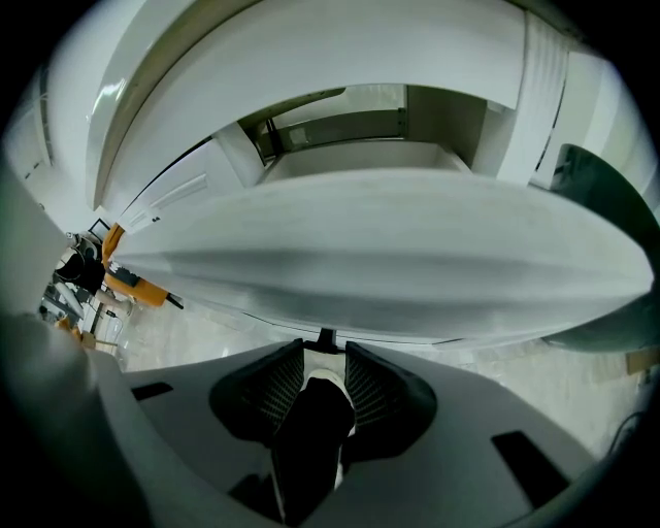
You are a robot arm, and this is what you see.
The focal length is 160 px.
From the viewpoint of this photo, the point at (308, 373) is 20.7 inches away.
From the viewpoint of this photo, the point at (195, 193) is 6.9 inches away.
From the viewpoint of this photo, the point at (204, 160) is 5.2 inches away.
From the viewpoint of this photo, the point at (219, 337) is 26.5 inches away.
From the viewpoint of this photo, the point at (232, 167) is 5.7 inches away.
From the viewpoint of this photo, the point at (223, 325) is 27.6 inches away.
The point at (227, 179) has a depth from the camera of 6.2 inches.
Between the point at (223, 325) and the point at (227, 179), the distance is 32.0 inches.
